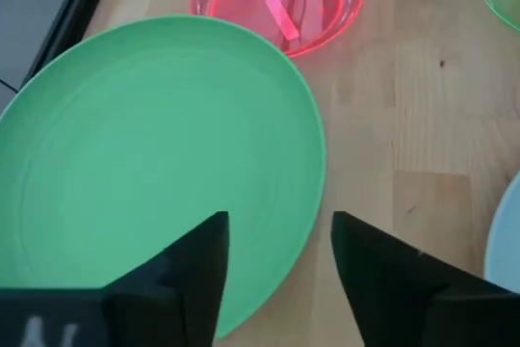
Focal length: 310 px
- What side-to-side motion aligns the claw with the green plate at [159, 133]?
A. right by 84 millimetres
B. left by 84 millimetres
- B
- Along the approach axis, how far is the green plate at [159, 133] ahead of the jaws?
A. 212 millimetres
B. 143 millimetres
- B
